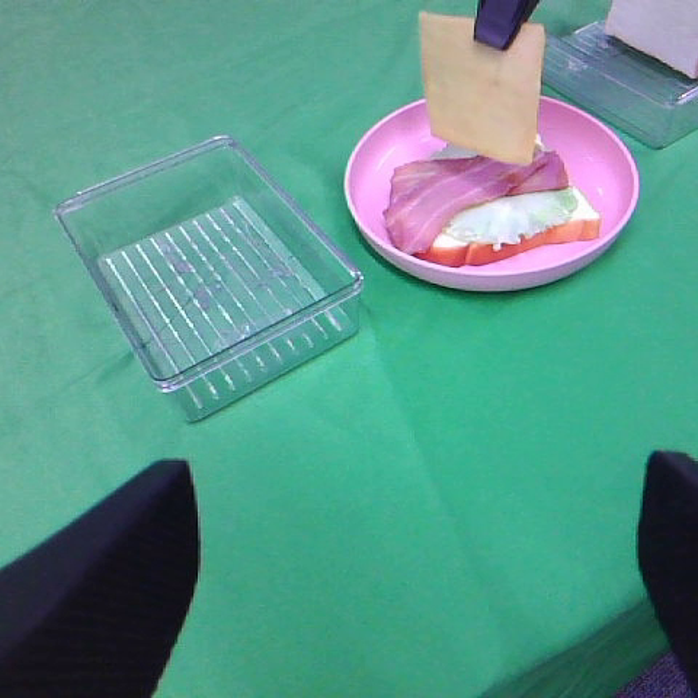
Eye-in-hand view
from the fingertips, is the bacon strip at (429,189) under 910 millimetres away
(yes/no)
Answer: Yes.
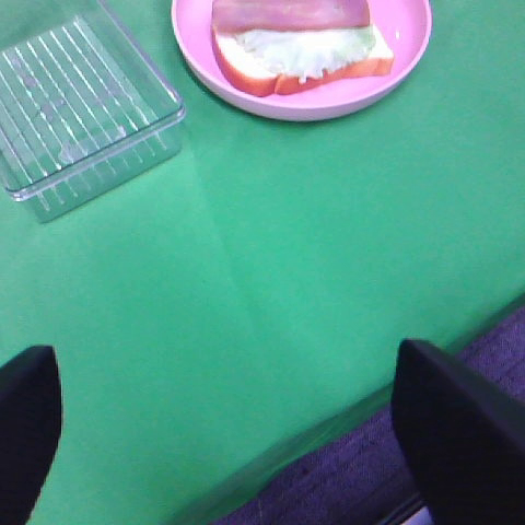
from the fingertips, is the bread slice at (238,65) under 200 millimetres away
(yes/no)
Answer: No.
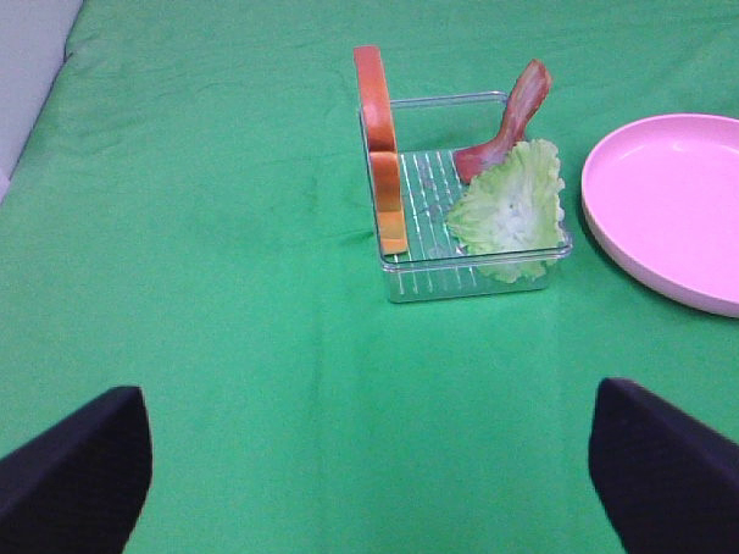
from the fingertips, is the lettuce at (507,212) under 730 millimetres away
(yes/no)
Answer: Yes.
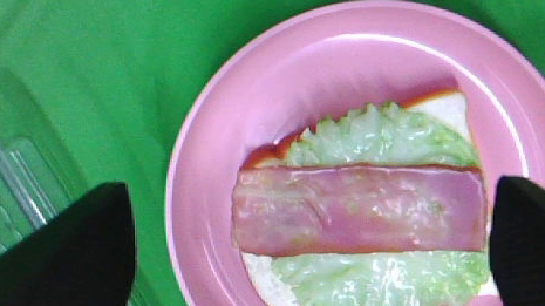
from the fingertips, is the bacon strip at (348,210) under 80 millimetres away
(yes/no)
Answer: No.
